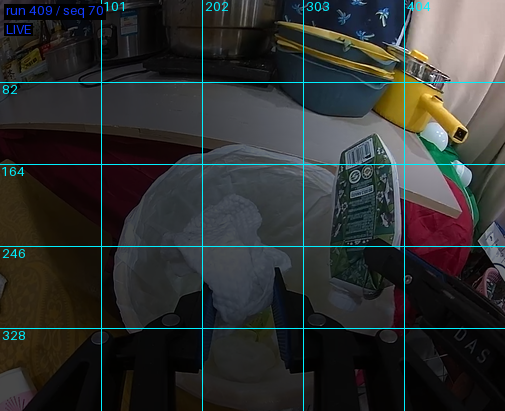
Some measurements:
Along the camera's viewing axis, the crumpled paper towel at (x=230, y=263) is 0.104 meters out.
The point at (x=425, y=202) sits 0.271 meters from the camera.
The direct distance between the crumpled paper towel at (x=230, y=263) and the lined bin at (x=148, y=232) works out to 0.128 meters.
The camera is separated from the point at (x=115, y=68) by 0.498 meters.
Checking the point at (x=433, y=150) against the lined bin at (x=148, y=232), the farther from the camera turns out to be the point at (x=433, y=150).
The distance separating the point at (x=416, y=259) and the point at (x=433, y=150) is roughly 0.553 meters.
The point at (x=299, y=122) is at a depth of 0.347 meters.
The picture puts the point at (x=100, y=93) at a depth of 0.383 meters.
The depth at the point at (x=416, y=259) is 0.128 meters.
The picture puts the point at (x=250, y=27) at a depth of 0.374 meters.
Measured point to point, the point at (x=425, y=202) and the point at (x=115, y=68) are 0.749 meters apart.
